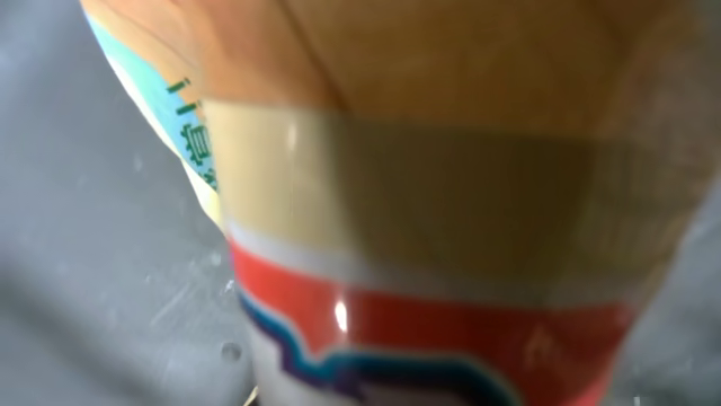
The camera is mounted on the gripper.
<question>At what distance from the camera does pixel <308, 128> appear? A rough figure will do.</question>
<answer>Maybe 4 in.</answer>
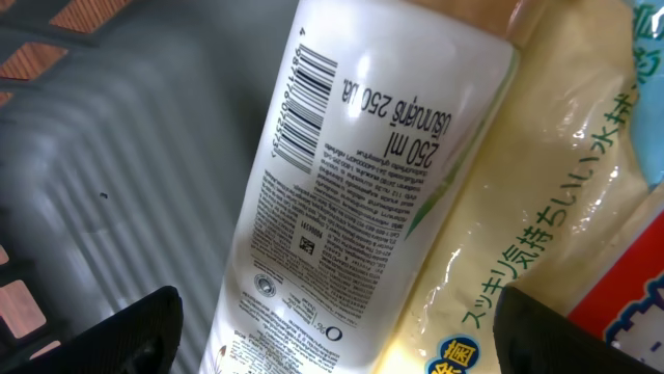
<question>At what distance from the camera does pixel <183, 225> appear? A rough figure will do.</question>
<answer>Maybe 6 in.</answer>
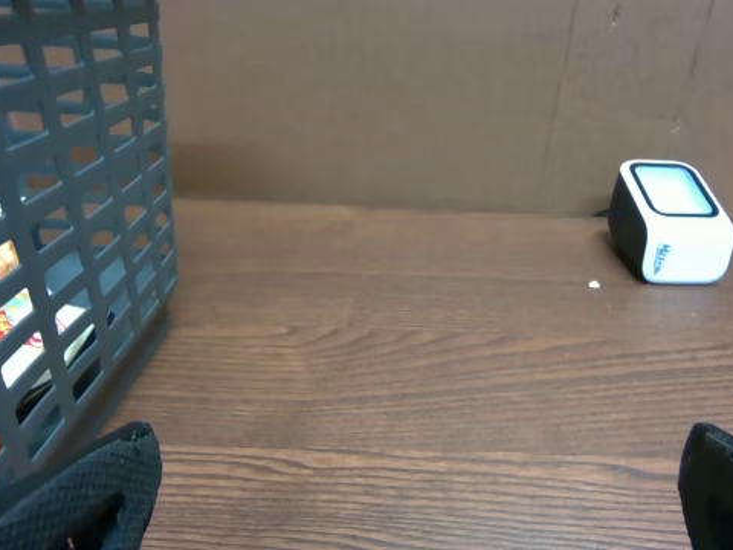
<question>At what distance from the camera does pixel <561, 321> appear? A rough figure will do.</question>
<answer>Maybe 17 in.</answer>
